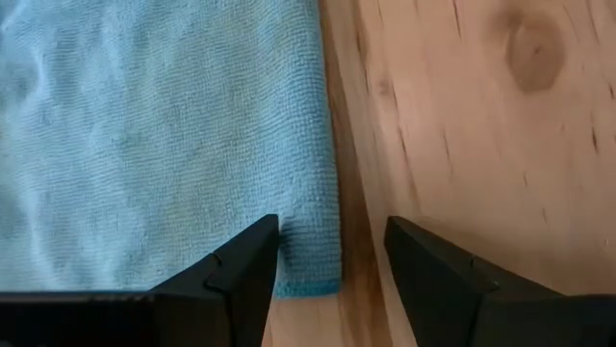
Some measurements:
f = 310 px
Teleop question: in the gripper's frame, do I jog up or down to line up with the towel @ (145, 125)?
Go up.
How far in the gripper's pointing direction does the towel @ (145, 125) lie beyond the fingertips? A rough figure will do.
That'd be 4 cm.
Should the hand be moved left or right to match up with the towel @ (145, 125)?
Confirmed: left.
